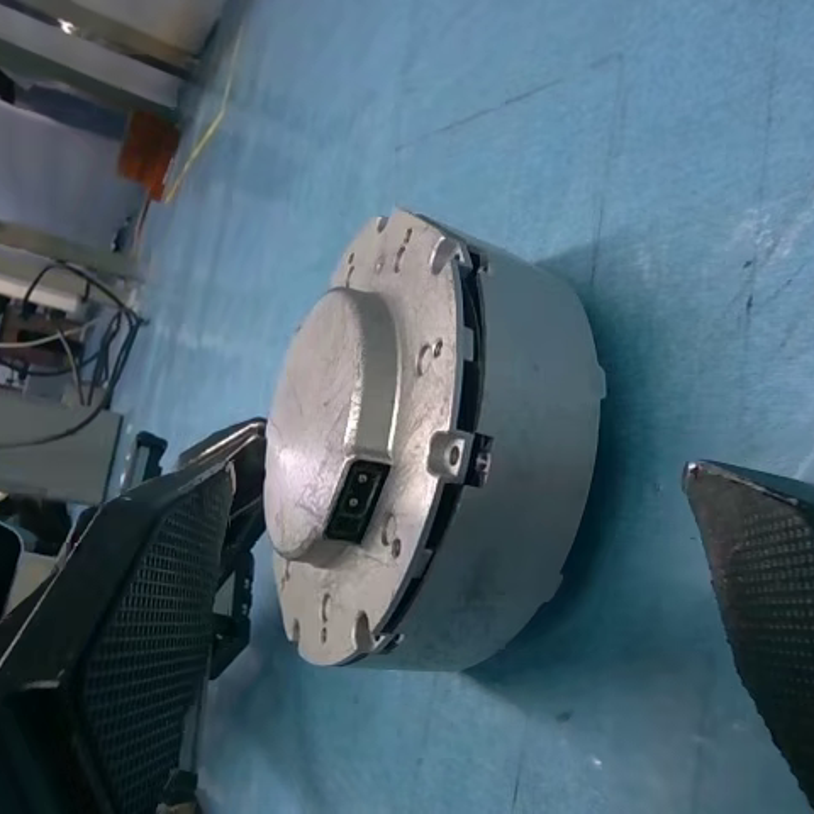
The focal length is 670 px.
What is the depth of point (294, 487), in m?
0.12
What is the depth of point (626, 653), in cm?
11.1
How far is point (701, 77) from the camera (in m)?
0.12
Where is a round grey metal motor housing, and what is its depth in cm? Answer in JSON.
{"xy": [434, 419], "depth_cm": 9.9}
